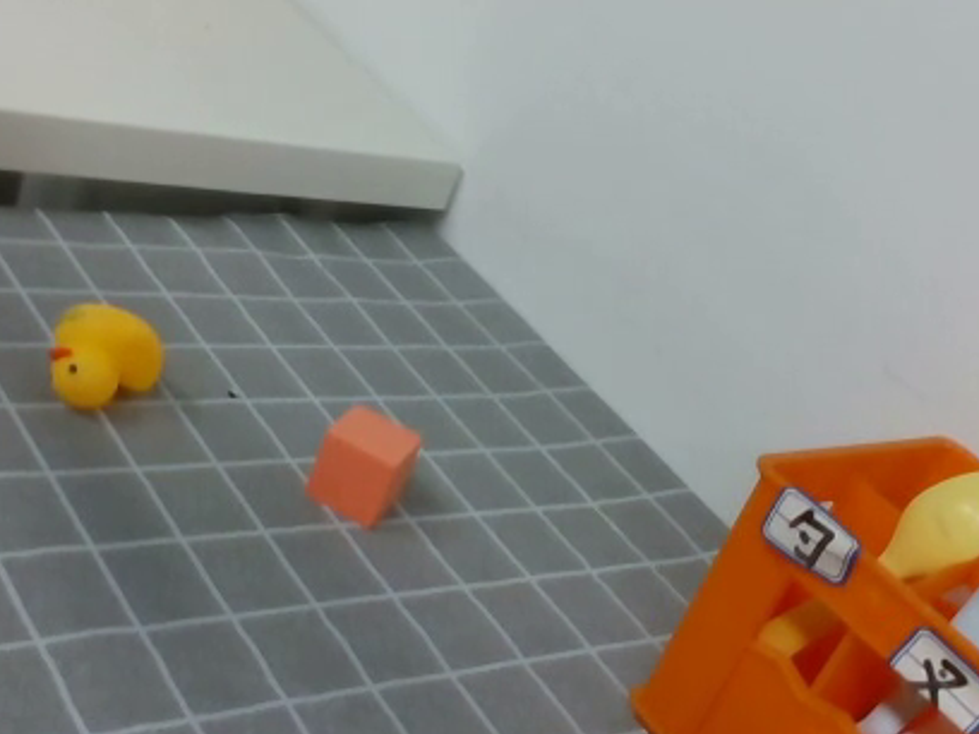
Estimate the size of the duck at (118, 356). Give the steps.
Actual size ≈ 4.9 cm
Edges: (51, 356), (161, 356)
Apparent size = 161 − 51 = 110 px
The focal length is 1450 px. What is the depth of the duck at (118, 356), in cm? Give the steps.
Distance from the camera = focal length × actual size / apparent size = 1450 × 4.9 / 110 = 64.6 cm
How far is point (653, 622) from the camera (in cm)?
65.3
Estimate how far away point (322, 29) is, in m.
1.042
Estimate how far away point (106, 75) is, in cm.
87.6
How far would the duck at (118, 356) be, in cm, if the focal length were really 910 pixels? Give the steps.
Distance from the camera = focal length × actual size / apparent size = 910 × 4.9 / 110 = 40.5 cm
